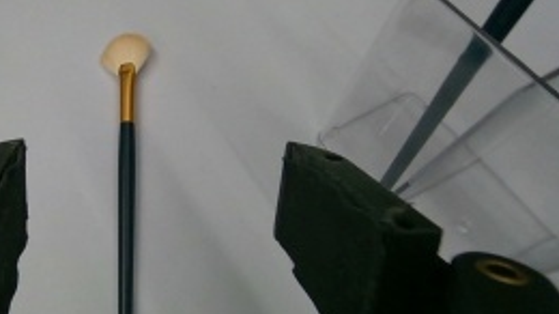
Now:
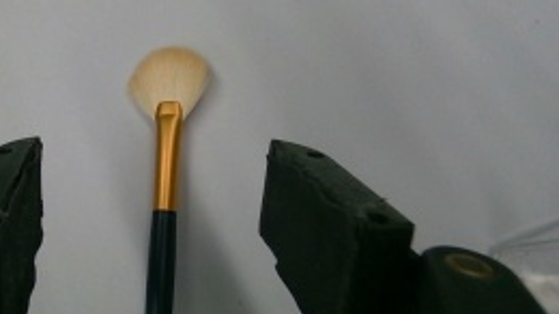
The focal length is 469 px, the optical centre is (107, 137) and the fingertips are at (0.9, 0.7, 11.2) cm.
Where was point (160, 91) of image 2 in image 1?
[121, 58]
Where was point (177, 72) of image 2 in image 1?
[131, 46]
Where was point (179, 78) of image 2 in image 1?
[132, 49]
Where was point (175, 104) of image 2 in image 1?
[130, 64]
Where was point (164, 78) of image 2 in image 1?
[123, 50]
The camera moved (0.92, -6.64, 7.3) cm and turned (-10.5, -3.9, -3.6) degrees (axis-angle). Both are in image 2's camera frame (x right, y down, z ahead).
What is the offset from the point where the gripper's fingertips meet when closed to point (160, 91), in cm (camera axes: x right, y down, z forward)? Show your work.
In image 1: (121, 58)
Lens distortion: small
Corrected for the turn = (121, 58) rotated by (10.5, 3.9, 3.6) degrees = (163, -33)
Disparity in y = -33 − 91 = -124 px
Pixels from centre = -33 − 137 = -170 px
Depth = (focal length × move down − pixels from centre × move ahead) ÷ disparity = (469 × (-6.64) − (-170) × 7.3) ÷ (-124) = (-3114.16 − (-1241)) ÷ (-124) = -1873.16 ÷ (-124) = 15.1 cm
Right of the camera = (x − centre x) × depth ÷ focal length = (160 − 107) × 15.1 ÷ 469 = 1.7 cm
Down from the camera = (y − centre y) × depth ÷ focal length = (91 − 137) × 15.1 ÷ 469 = -1.5 cm
Offset = (right, down, depth) − fingertips = (1.7, -1.5, 15.1) − (0.9, 0.7, 11.2) = (0.8, -2.2, 3.9) cm
Between the fingers? no
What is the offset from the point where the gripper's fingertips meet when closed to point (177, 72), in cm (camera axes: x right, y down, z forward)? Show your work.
In image 1: (131, 46)
Lens distortion: small
Corrected for the turn = (131, 46) rotated by (10.5, 3.9, 3.6) degrees = (174, -46)
Disparity in y = -46 − 72 = -118 px
Pixels from centre = -46 − 137 = -183 px
Depth = (focal length × move down − pixels from centre × move ahead) ÷ disparity = (469 × (-6.64) − (-183) × 7.3) ÷ (-118) = (-3114.16 − (-1335.9)) ÷ (-118) = -1778.26 ÷ (-118) = 15.1 cm
Right of the camera = (x − centre x) × depth ÷ focal length = (177 − 107) × 15.1 ÷ 469 = 2.3 cm
Down from the camera = (y − centre y) × depth ÷ focal length = (72 − 137) × 15.1 ÷ 469 = -2.1 cm
Offset = (right, down, depth) − fingertips = (2.3, -2.1, 15.1) − (0.9, 0.7, 11.2) = (1.4, -2.8, 3.9) cm
Between the fingers? no
